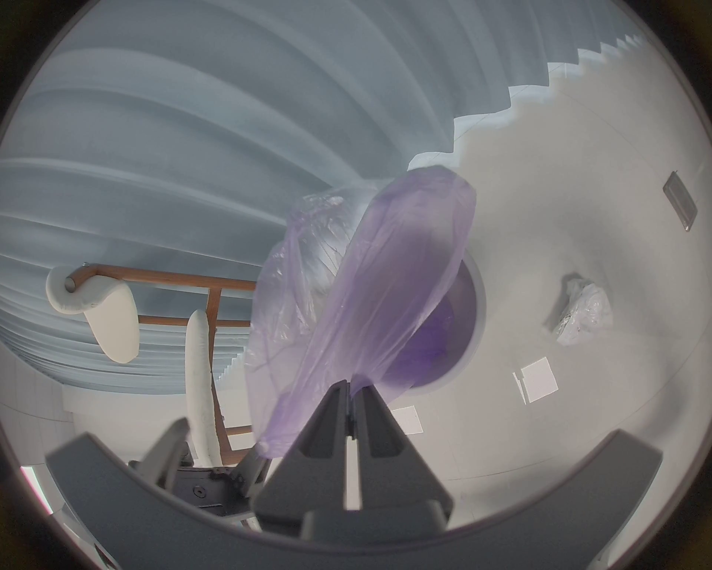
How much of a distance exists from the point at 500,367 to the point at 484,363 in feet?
0.114

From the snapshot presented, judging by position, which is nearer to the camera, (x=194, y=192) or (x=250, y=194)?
(x=194, y=192)

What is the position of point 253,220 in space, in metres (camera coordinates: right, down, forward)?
(-0.279, -0.176, 0.475)

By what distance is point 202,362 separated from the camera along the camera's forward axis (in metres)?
0.276

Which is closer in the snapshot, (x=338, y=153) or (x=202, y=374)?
(x=202, y=374)

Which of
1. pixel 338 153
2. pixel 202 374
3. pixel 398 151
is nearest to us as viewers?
pixel 202 374

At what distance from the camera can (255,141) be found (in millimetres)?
321

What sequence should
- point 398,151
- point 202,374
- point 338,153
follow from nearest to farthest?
point 202,374, point 338,153, point 398,151

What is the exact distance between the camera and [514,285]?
0.319 metres

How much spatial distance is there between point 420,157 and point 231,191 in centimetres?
50.4

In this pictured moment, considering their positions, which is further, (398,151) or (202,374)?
(398,151)

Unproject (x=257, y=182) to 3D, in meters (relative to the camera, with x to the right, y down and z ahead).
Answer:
(-0.212, -0.224, 0.363)

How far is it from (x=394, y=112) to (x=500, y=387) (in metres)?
0.626

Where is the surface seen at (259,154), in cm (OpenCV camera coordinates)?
(-20.6, -28.2, 34.0)

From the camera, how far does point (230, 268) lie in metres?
0.559

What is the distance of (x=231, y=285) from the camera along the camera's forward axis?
398 millimetres

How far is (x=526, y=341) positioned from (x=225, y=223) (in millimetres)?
733

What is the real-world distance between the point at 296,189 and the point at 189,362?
0.442 metres

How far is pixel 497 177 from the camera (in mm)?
355

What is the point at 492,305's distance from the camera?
0.345 m

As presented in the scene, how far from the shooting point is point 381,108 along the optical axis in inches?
12.76

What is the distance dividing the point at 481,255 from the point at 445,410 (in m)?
0.360

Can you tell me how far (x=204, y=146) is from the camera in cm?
25.9
